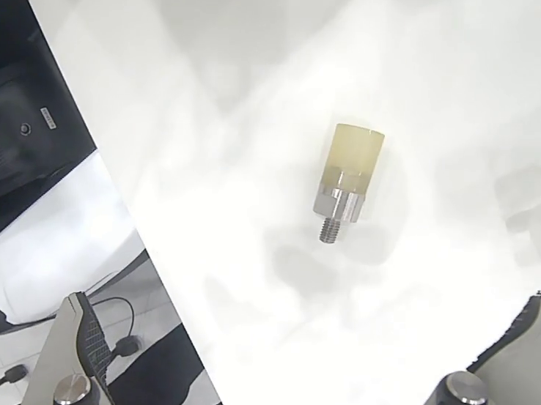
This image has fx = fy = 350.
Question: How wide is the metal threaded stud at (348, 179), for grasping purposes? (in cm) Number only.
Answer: 2.6

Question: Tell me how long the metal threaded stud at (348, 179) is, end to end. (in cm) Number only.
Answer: 6.5

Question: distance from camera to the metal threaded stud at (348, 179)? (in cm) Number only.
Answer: 18.6

